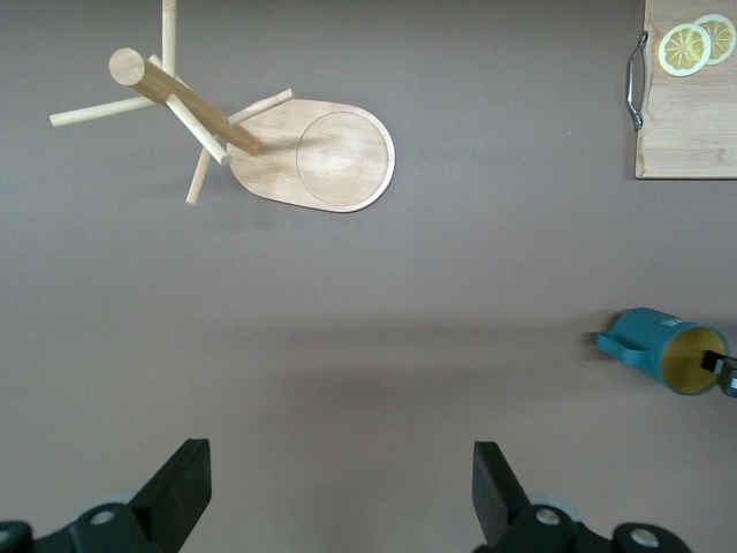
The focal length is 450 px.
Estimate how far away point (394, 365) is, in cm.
61.4
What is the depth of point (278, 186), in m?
0.582
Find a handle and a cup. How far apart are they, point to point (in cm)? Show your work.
Handle: pixel (628, 354), depth: about 51.6 cm
Cup: pixel (651, 340), depth: about 50.6 cm
Gap in the image plane: about 2.7 cm
Depth gap = 51.6 - 50.6 = 1.0 cm
Total distance = sqrt(gap in the image plane^2 + depth gap^2) = sqrt(2.7^2 + 1.0^2) = 2.9 cm
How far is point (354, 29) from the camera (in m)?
0.565
